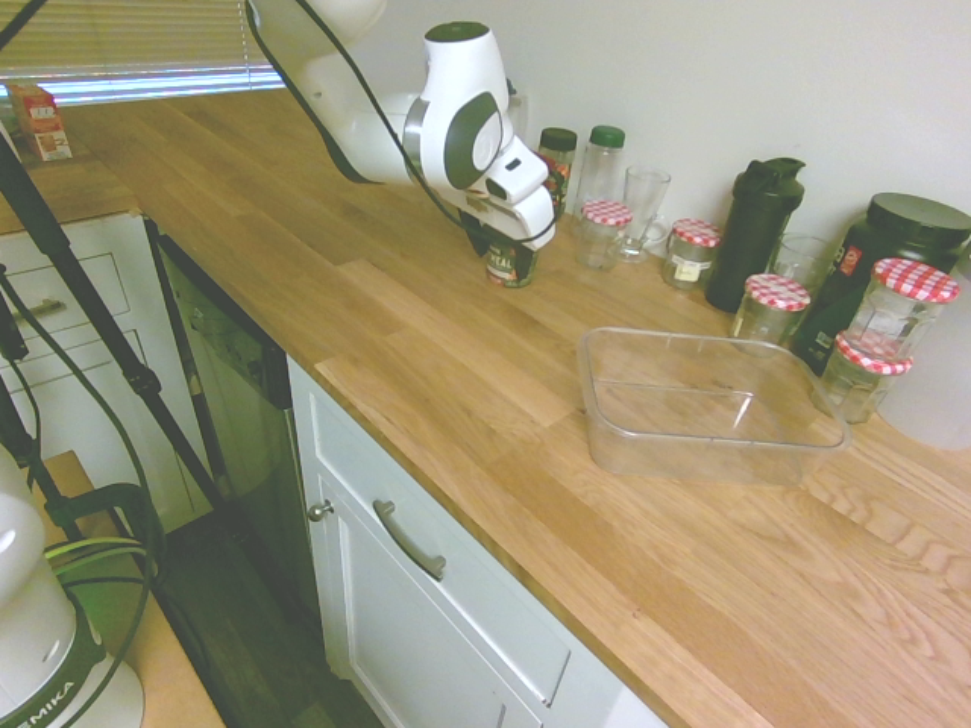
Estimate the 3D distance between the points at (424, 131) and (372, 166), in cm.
7.5
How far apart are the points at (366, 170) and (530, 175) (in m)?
0.188
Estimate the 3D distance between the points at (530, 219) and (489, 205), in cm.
8.0
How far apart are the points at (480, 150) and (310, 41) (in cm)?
20.9
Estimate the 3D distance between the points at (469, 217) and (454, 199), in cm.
3.4
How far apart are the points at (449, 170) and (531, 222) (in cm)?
15.4
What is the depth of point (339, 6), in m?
0.394
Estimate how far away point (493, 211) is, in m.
0.766
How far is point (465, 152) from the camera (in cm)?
58.4
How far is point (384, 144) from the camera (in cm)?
60.0
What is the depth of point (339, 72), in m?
0.560
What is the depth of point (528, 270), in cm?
84.6
